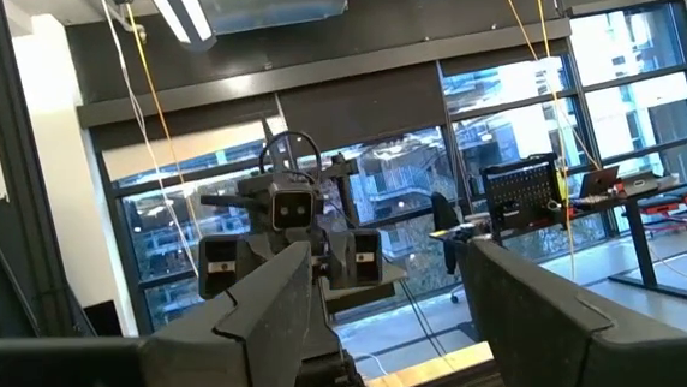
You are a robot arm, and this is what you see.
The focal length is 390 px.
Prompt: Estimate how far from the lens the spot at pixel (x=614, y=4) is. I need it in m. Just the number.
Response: 4.05

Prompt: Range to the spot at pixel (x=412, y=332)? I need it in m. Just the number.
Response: 3.19

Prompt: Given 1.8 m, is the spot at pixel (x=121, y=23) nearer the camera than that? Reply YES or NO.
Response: NO

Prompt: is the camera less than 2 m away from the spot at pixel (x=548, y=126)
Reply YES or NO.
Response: NO

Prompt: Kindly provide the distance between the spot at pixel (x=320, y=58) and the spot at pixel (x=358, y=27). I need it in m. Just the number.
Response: 0.48

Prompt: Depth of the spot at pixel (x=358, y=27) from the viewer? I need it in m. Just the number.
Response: 3.58

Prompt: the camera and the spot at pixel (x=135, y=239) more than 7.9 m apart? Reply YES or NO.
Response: NO

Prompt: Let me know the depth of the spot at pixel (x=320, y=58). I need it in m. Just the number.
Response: 3.53

